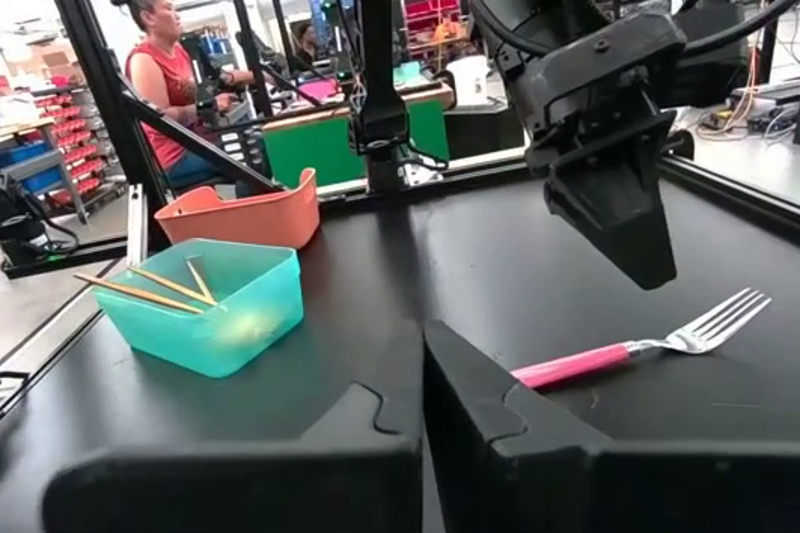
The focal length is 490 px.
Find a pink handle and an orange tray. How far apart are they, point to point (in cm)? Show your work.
Pink handle: pixel (546, 374), depth ≈ 32.3 cm
Orange tray: pixel (271, 219), depth ≈ 61.1 cm
Offset across the image ≈ 27.2 cm
Depth offset = 61.1 − 32.3 = 28.8 cm
Total distance = √(offset across the image² + depth offset²) = √(27.2² + 28.8²) = 39.6 cm
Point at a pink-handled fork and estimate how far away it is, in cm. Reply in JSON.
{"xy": [707, 331], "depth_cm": 33.9}
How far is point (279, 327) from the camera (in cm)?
44.5
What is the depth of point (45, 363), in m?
0.51
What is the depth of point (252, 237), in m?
0.62
